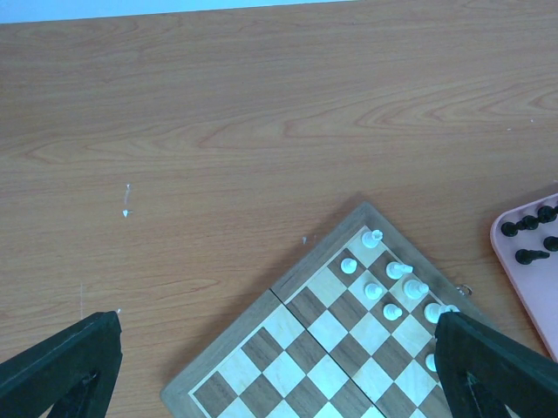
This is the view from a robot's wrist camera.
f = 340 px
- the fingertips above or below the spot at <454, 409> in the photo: Above
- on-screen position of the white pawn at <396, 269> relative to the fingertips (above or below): Above
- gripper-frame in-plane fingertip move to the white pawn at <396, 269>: Right: 4.7 inches, then down: 5.0 inches
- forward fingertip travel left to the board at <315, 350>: 6.7 inches
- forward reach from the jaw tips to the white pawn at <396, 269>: 8.5 inches
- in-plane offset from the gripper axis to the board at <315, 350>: Right: 1.4 inches, then down: 7.5 inches
